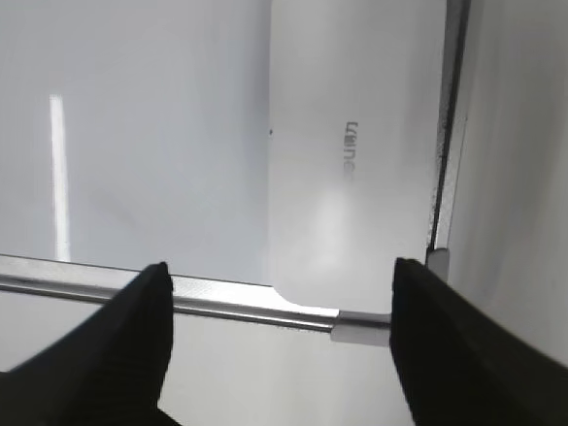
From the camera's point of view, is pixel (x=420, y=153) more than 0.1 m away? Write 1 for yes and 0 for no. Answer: 1
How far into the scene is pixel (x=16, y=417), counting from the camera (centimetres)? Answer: 6.3 cm
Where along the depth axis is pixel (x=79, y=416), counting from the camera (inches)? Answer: 2.8 in
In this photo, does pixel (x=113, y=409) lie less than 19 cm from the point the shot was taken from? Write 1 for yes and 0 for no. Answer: 1
